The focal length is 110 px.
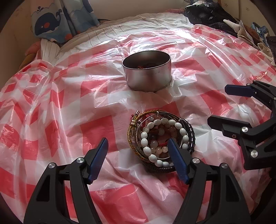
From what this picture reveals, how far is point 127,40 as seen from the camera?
354mm

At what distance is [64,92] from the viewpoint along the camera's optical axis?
7.96 inches

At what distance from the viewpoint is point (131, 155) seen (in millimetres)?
128

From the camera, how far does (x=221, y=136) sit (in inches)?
4.65

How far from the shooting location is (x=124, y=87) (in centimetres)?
20.5

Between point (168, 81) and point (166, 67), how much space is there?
3.4 cm

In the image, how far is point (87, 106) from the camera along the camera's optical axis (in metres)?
0.167

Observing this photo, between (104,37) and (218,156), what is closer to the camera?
(218,156)

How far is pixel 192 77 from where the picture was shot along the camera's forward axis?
19.5 centimetres

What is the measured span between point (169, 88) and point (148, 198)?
179 millimetres

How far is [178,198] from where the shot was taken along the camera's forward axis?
78 millimetres

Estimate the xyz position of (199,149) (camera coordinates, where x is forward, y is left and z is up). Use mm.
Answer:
(118, -83, -49)

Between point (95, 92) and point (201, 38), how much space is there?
1.453 feet

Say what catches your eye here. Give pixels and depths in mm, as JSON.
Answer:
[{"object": "round metal tin", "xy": [147, 70], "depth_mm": 165}]

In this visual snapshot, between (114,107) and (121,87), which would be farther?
(121,87)

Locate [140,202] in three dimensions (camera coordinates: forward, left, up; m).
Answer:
(0.082, -0.003, -0.095)

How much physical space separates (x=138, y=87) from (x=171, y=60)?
13.1cm

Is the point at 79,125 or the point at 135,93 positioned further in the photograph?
the point at 135,93
